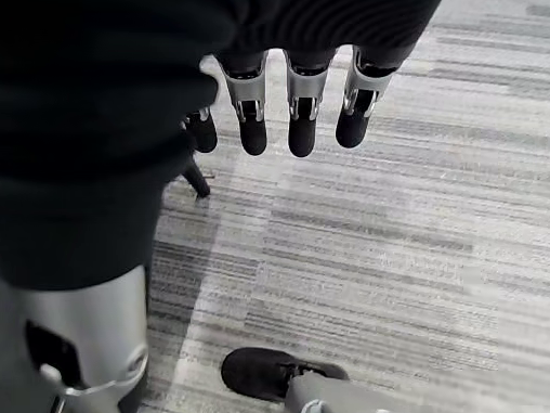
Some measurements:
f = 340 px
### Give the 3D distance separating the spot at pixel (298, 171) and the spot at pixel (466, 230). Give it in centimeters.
about 30.2 centimeters

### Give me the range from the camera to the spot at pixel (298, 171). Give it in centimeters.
about 63.5 centimeters

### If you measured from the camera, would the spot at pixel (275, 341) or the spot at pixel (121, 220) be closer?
the spot at pixel (121, 220)

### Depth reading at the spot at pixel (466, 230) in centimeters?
about 57.2 centimeters

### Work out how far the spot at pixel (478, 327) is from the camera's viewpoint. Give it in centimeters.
about 51.5 centimeters

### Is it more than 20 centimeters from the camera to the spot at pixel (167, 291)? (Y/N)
Y

